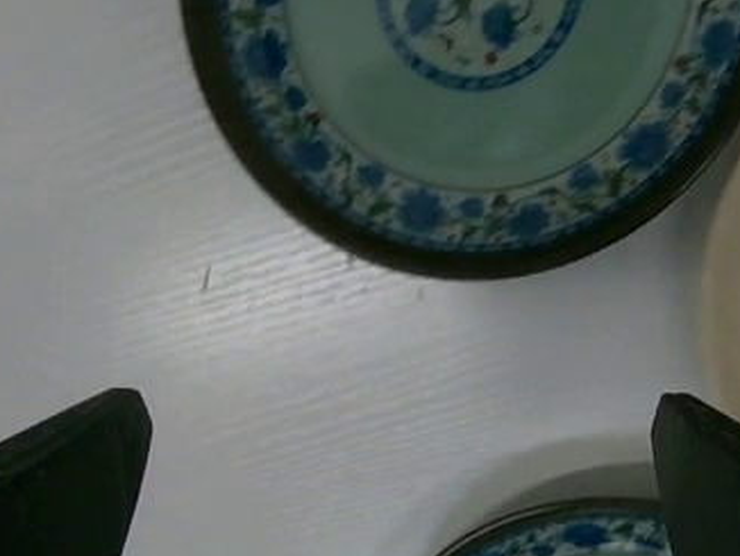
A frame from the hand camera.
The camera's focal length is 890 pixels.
The point at column 362, row 489 and the point at column 550, row 253: which is further from the camera?
The point at column 362, row 489.

Depth check: which is nearer the camera, the point at column 105, row 507 or the point at column 570, row 250?
The point at column 105, row 507.

More than 0.55 meters between the camera and the point at column 555, row 479? (Y/N)
N.

Is the point at column 169, row 248 nearer to the camera than the point at column 645, row 389, or the other way round?
The point at column 645, row 389.

